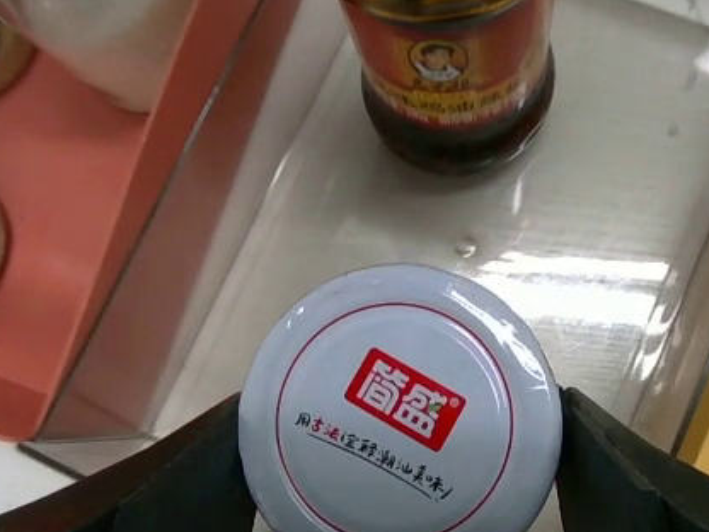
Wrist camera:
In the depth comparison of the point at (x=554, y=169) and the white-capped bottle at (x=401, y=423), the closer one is the white-capped bottle at (x=401, y=423).
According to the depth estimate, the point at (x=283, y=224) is 25.7 centimeters from the camera.
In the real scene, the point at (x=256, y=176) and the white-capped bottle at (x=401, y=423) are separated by 15.9 centimeters, point to point.
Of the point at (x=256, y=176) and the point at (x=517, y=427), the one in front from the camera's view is the point at (x=517, y=427).
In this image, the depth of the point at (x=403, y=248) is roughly 24.6 centimeters.
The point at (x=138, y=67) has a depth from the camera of 23.7 centimeters.
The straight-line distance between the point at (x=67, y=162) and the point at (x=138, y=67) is 6.4 centimeters.
